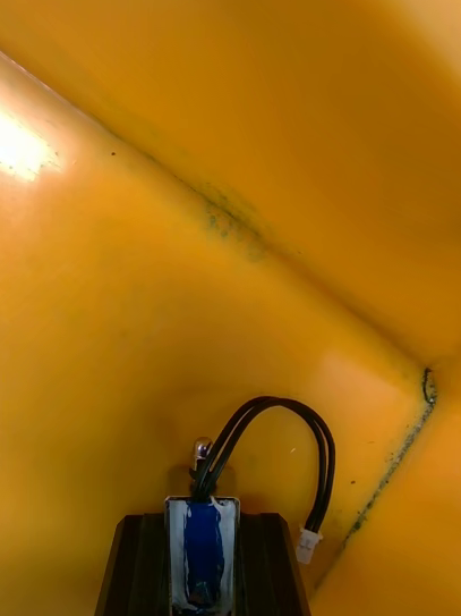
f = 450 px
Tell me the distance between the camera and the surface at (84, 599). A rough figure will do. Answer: The depth is 0.10 meters.
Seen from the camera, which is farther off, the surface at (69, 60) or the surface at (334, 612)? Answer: The surface at (334, 612) is farther.
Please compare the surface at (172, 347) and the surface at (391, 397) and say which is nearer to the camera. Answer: The surface at (172, 347) is closest.
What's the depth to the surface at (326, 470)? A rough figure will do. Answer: Close to 0.12 meters.
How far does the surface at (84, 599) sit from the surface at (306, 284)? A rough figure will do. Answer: Roughly 0.09 meters in a straight line.
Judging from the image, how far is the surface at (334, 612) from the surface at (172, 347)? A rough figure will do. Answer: Close to 0.08 meters.
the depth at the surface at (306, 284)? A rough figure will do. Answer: It's about 0.11 meters away.
